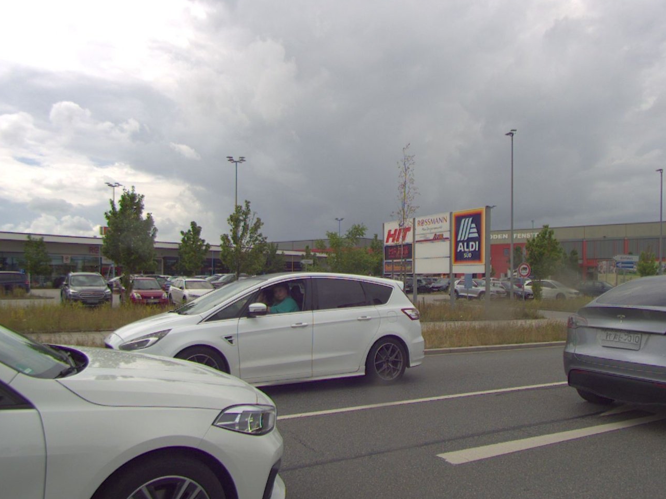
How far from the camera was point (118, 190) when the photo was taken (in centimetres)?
2060

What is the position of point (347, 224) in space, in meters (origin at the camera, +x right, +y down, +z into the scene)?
(0.53, -0.88, 18.78)

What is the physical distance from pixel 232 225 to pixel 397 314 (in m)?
16.6

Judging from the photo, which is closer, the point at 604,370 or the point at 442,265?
the point at 604,370

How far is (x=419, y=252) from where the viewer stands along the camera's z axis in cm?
2600

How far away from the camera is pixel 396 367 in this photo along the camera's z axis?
765 centimetres

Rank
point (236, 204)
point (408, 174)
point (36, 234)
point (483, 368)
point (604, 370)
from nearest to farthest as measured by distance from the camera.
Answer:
point (604, 370) → point (483, 368) → point (408, 174) → point (236, 204) → point (36, 234)

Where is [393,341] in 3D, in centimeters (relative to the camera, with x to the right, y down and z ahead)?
(91, 133, 763)

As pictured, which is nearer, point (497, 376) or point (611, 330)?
point (611, 330)

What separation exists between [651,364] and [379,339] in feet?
11.2

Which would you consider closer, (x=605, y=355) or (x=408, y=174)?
(x=605, y=355)

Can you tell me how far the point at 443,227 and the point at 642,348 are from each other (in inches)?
772

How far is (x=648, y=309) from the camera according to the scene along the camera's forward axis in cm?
516

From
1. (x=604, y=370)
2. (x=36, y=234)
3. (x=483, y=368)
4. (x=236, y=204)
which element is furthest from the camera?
(x=36, y=234)

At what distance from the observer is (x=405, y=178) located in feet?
68.1

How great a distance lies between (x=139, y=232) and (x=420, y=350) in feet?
52.7

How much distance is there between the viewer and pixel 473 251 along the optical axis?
22.8 m

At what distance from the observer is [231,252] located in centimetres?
2296

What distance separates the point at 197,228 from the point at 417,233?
23572mm

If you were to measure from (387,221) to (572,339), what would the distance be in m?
23.0

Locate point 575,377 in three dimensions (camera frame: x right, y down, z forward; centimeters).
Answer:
(271, 138, 572)

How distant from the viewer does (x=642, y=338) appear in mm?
5187

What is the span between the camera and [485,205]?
22287 mm
